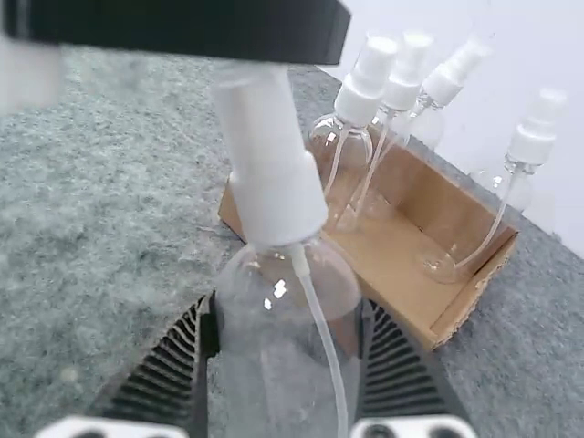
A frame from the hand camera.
- the bottle at column 275, row 338/point column 401, row 203 closer to camera: the bottle at column 275, row 338
- distance from camera to point column 516, row 139: 253 millimetres
- depth to point column 148, row 276: 238 millimetres
